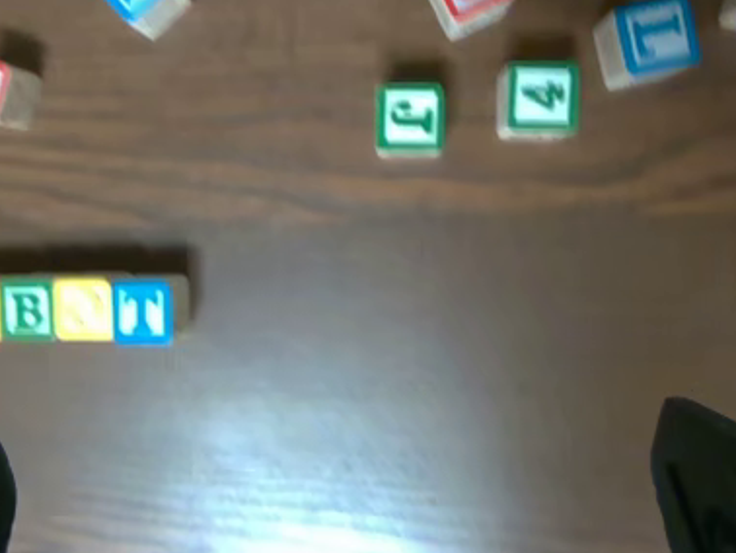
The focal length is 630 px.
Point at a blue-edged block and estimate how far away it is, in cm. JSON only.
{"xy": [143, 293], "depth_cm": 30.9}
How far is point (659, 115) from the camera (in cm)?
30.1
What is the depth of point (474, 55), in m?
0.311
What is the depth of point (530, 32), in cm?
30.7
